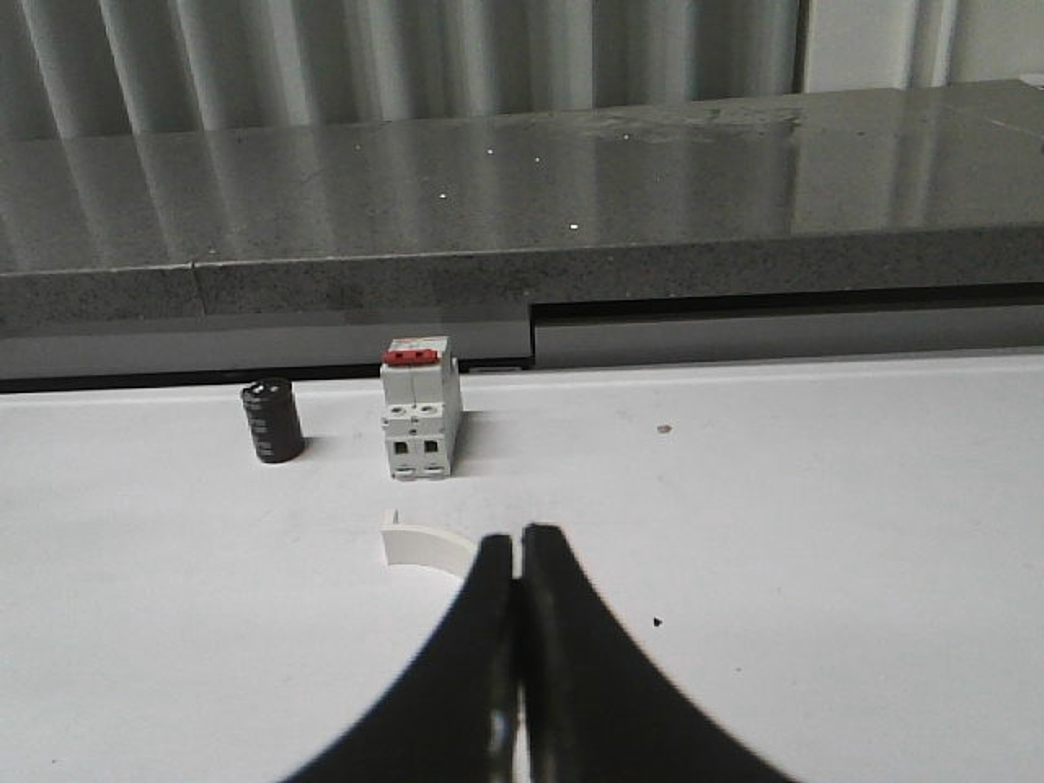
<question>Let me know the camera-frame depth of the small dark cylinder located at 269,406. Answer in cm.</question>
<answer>48.0 centimetres.</answer>
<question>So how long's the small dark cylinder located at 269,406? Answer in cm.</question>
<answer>5.2 centimetres.</answer>
